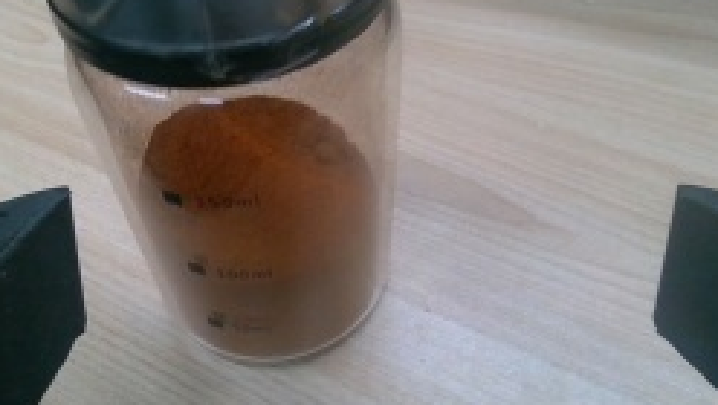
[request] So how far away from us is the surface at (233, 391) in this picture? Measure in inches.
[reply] Roughly 5.1 in.
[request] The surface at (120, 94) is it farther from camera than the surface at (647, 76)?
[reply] No.
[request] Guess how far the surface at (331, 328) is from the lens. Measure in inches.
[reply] Roughly 5.2 in.
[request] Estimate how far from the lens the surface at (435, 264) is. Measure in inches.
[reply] Roughly 6.0 in.
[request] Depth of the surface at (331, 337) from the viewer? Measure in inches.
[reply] Roughly 5.3 in.
